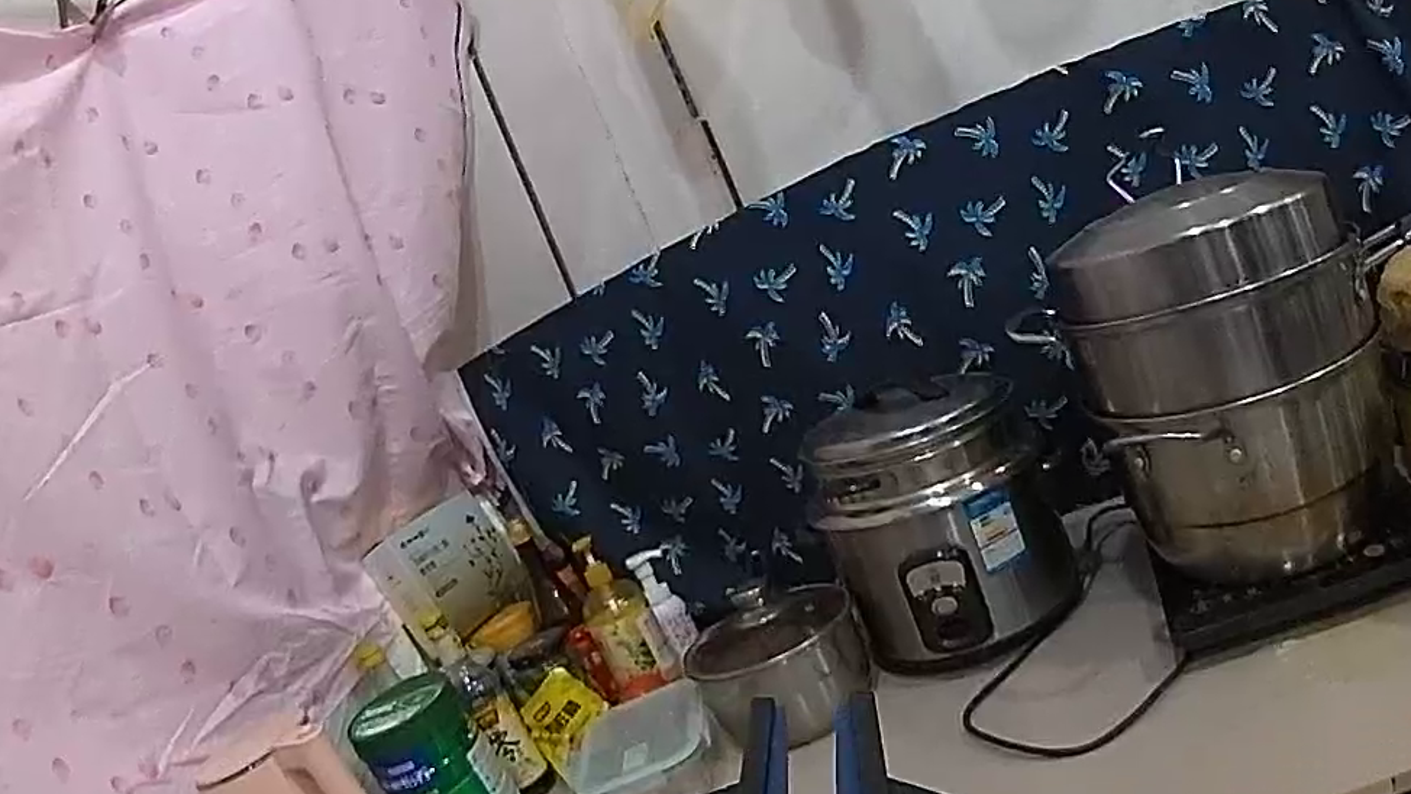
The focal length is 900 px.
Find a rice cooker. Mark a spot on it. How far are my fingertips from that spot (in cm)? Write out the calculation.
Where the fingertips would meet: pixel (822, 753), depth ~ 12.9 cm
Rice cooker: pixel (956, 561), depth ~ 84.0 cm
Forward = object depth - fingertip depth = 84.0 - 12.9 = 71.1 cm
Right of the fingertips ~ 13.3 cm
Down from the fingertips ~ 1.6 cm
Distance = sqrt(forward**2 + right**2 + down**2) = sqrt(71.1**2 + 13.3**2 + 1.6**2) = 72.4 cm
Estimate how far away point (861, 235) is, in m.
1.029
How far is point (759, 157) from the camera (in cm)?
113.4
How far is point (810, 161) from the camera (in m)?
1.123
